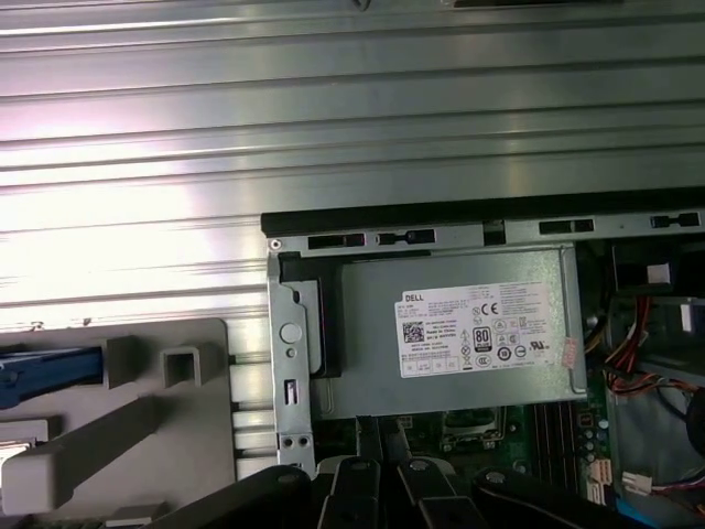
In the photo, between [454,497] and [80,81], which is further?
[80,81]

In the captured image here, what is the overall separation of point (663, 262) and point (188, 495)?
379mm

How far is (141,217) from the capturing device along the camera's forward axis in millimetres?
375

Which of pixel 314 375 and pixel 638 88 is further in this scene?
pixel 638 88

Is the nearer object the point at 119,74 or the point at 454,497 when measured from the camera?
the point at 454,497

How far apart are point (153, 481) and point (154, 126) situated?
30.3 centimetres

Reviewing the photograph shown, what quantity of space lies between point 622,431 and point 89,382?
1.409 ft

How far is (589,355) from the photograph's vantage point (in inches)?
13.45

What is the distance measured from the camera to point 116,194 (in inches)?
14.80

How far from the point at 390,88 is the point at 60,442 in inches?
14.00

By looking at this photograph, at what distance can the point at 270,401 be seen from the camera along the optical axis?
0.369m

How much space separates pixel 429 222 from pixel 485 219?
2.7cm

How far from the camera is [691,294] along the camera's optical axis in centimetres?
28.4

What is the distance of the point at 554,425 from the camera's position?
35.0cm

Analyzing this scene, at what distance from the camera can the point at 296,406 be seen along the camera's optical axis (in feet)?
0.653

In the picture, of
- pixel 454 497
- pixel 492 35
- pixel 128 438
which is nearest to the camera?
pixel 454 497

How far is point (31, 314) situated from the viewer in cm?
37.0

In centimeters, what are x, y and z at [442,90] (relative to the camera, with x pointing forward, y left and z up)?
(38.6, -8.0, 15.9)

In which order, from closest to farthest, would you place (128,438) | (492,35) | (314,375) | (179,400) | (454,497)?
(454,497) → (314,375) → (128,438) → (179,400) → (492,35)

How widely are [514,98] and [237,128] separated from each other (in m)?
0.248

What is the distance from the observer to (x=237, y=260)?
1.230 ft

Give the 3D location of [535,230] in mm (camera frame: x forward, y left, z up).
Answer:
(210, -89, 19)

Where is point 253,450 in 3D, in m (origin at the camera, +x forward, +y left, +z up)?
(0.367, 0.083, -0.152)
